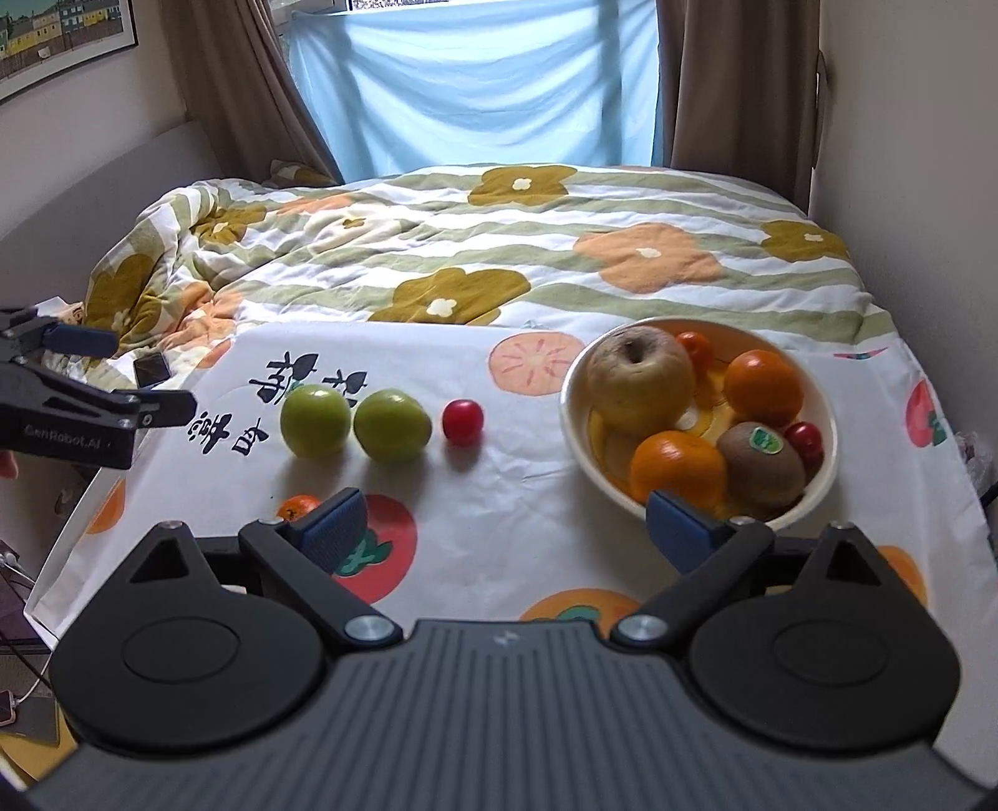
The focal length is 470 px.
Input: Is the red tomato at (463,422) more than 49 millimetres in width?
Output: no
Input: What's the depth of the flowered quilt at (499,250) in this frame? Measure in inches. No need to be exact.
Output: Close to 36 inches.
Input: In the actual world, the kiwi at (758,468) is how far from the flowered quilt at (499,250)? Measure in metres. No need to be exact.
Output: Roughly 0.75 metres in a straight line.
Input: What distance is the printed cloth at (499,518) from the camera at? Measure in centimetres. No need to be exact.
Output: Somewhere near 29 centimetres.
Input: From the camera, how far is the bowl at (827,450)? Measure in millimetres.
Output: Around 258 millimetres.
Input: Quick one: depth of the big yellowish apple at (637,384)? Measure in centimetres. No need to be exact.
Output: Maybe 28 centimetres.
